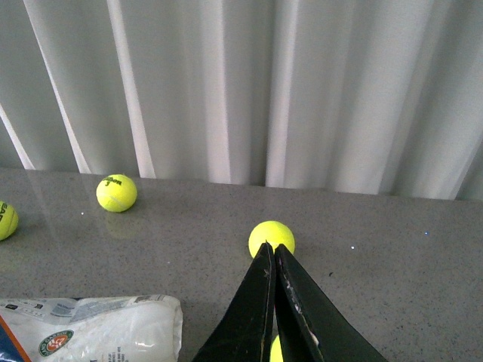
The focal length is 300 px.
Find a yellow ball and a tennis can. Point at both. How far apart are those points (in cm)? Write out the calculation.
Yellow ball: pixel (272, 234), depth ≈ 41.8 cm
Tennis can: pixel (106, 324), depth ≈ 29.8 cm
Offset across the image ≈ 19.1 cm
Depth offset = 41.8 − 29.8 = 12.0 cm
Total distance = √(offset across the image² + depth offset²) = √(19.1² + 12.0²) = 22.6 cm
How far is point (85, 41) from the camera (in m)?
0.533
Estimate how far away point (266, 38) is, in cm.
51.6
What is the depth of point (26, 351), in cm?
27.6
